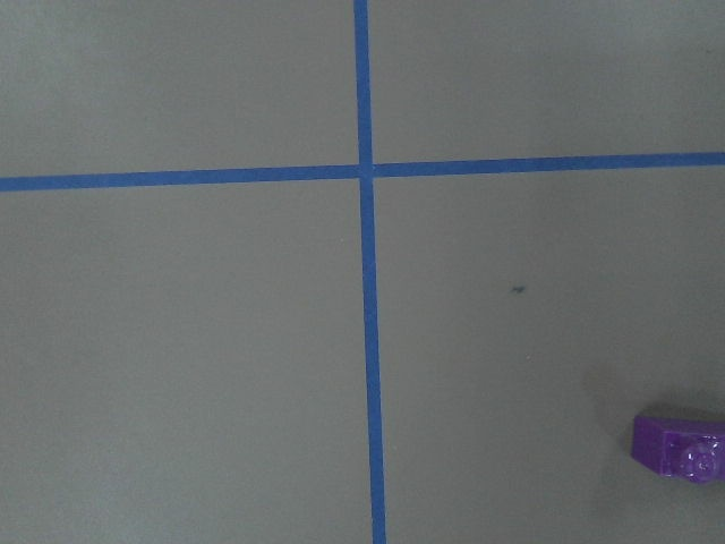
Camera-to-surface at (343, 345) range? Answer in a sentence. The scene depth at the surface at (343, 345) is 0.383m.
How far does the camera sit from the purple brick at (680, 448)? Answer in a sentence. In camera coordinates, the purple brick at (680, 448) has a depth of 0.345m.
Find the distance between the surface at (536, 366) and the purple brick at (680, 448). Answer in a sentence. The real-world distance between the surface at (536, 366) and the purple brick at (680, 448) is approximately 0.103m.
